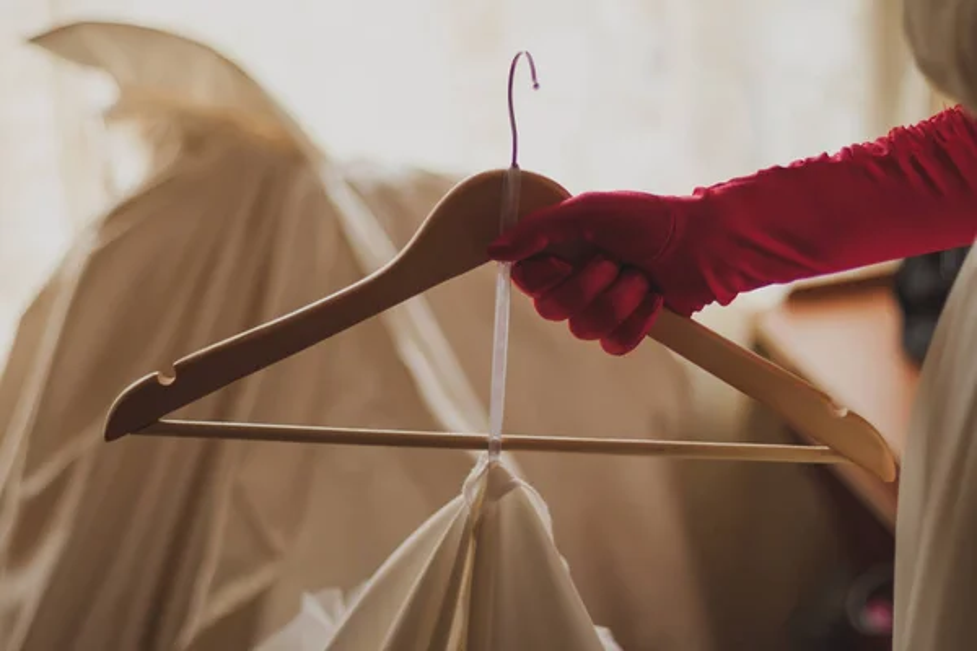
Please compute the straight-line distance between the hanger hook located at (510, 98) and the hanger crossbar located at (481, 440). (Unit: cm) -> 19.5 cm.
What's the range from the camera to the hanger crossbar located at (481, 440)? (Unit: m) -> 0.867 m.
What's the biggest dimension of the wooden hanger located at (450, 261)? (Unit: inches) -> 16.6 in.
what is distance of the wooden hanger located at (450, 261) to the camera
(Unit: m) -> 0.840 m.
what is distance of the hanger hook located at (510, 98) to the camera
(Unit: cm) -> 85.0 cm.
